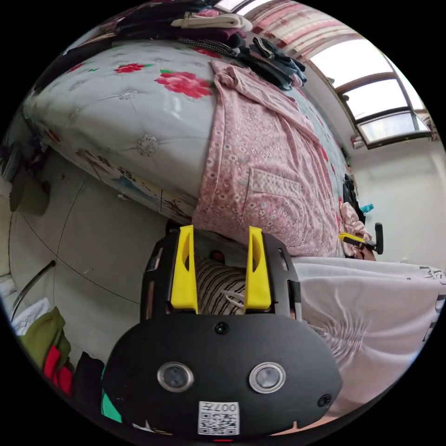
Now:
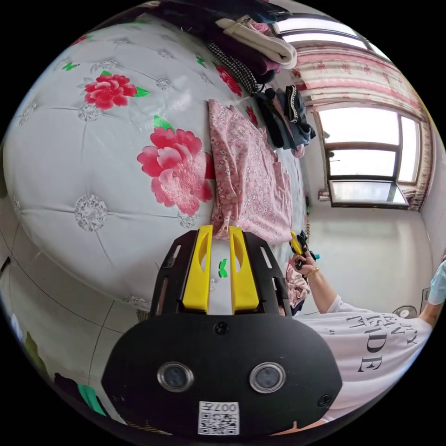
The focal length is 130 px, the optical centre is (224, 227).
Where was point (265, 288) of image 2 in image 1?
on the gripper
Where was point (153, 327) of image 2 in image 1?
on the gripper
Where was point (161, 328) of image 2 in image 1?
on the gripper
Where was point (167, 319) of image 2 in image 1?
on the gripper
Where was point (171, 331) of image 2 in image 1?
on the gripper
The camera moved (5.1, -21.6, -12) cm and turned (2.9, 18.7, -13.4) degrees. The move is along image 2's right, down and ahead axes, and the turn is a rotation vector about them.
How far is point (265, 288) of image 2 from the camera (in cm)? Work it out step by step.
Same point in image 1: it moves with the camera, so can't triangulate
Estimated depth ≈ 6.9 cm
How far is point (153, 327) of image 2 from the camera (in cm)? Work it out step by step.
Same point in image 1: it moves with the camera, so can't triangulate
Estimated depth ≈ 4.2 cm
